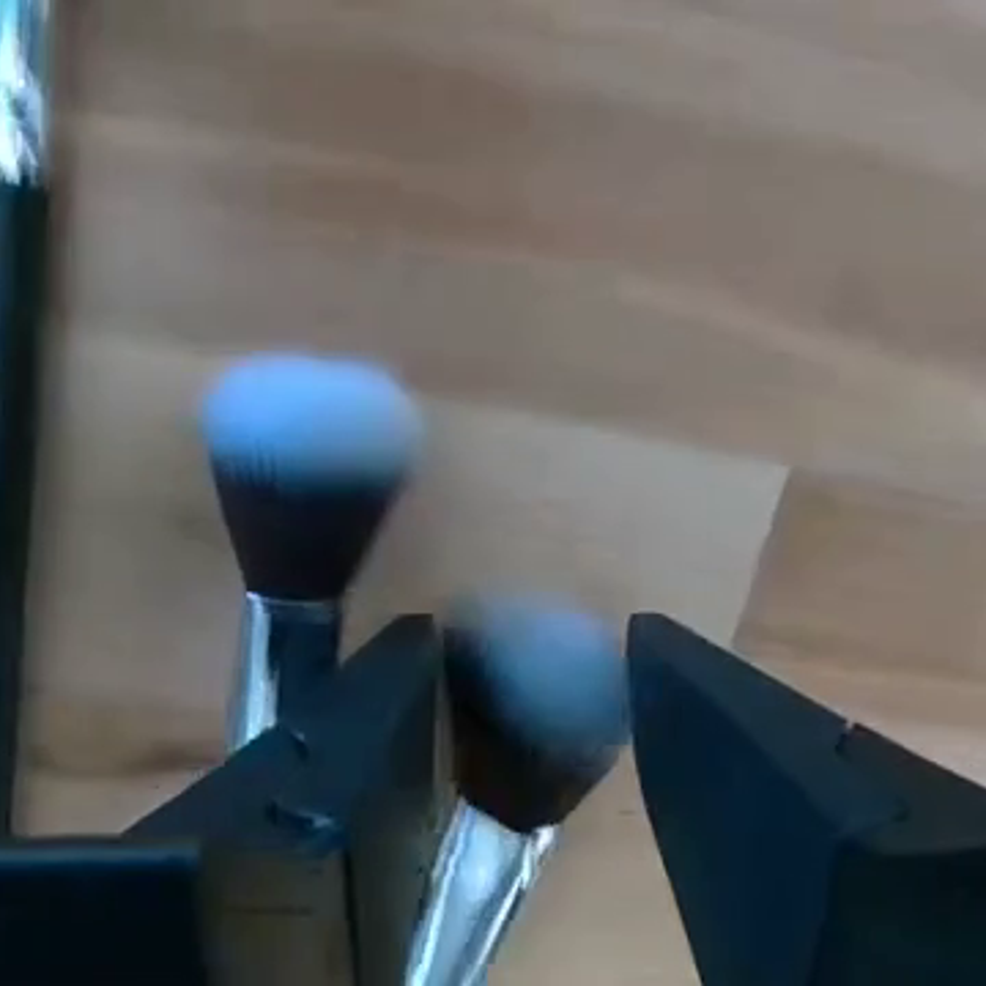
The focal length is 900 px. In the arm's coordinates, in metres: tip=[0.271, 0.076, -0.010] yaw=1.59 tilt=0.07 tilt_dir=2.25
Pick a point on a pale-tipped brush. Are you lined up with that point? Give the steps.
Pale-tipped brush: at (524, 718)
Spot straight below the gripper: (548, 646)
Offset right in the picture ≈ -0.004 m
Offset up in the picture ≈ -0.007 m
Picture right, in the arm's axes = (cos(yaw), sin(yaw)) = (cos(1.59), sin(1.59)) = (-0.019, 1.000)
Picture up, in the arm's axes = (-sin(yaw), cos(yaw)) = (-1.000, -0.019)
Move = offset right · picture right + offset up · picture up = -0.004 · (-0.019, 1.000) + (-0.007) · (-1.000, -0.019) = (0.007, -0.004) m
New position = tip + move = (0.271, 0.076) + (0.007, -0.004) = (0.278, 0.072) m
Length of the move = √(0.007² + (-0.004)²) = 0.008 m
Lined up (within 0.02 m)? 0.008 < 0.02, so yes
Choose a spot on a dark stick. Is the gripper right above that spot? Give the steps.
Dark stick: at (4, 412)
Spot straight below the gripper: (548, 646)
Offset right in the picture ≈ -0.060 m
Offset up in the picture ≈ 0.029 m
Picture right, in the arm's axes = (cos(yaw), sin(yaw)) = (cos(1.59), sin(1.59)) = (-0.019, 1.000)
Picture up, in the arm's axes = (-sin(yaw), cos(yaw)) = (-1.000, -0.019)
Move = offset right · picture right + offset up · picture up = -0.060 · (-0.019, 1.000) + 0.029 · (-1.000, -0.019) = (-0.028, -0.061) m
New position = tip + move = (0.271, 0.076) + (-0.028, -0.061) = (0.243, 0.015) m
Length of the move = √((-0.028)² + (-0.061)²) = 0.067 m
Lined up (within 0.02 m)? 0.067 ≥ 0.02, so no
